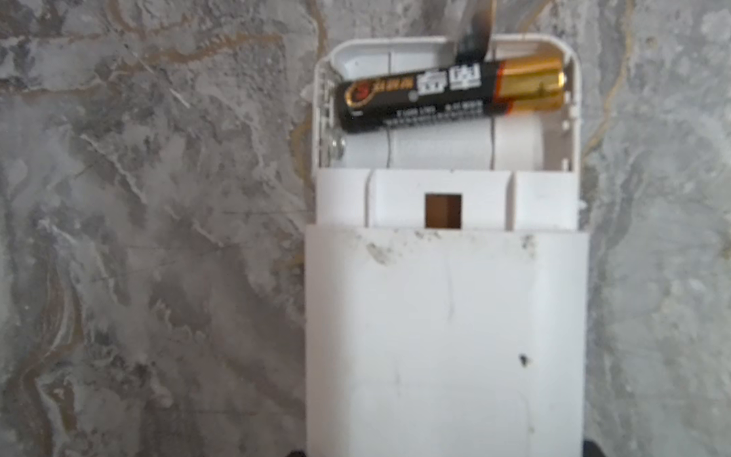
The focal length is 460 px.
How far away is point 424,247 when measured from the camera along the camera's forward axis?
0.08m

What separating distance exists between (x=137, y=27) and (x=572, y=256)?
0.363ft

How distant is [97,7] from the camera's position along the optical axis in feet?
0.40

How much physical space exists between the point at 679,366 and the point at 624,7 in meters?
0.07

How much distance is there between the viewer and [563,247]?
79 mm

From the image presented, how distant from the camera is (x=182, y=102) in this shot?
0.12m

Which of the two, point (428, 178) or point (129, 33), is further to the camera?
point (129, 33)

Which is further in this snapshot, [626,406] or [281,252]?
[281,252]

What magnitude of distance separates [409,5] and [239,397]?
0.09m

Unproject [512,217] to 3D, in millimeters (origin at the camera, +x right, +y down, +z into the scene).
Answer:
(28, -2, 81)

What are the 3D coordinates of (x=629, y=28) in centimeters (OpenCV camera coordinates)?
(5.4, -3.8, 8.4)

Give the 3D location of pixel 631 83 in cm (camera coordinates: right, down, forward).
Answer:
(5.4, -2.8, 8.5)

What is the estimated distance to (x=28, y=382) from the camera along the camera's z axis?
0.438 feet

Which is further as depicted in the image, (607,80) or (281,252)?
(281,252)

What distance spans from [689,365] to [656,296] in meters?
0.01

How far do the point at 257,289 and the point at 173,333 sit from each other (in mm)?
24

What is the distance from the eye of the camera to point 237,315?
0.12 meters

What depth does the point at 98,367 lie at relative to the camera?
12.7cm

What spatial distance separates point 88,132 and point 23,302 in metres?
0.04

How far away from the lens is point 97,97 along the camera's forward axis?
0.12 m

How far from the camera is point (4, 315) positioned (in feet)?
0.44
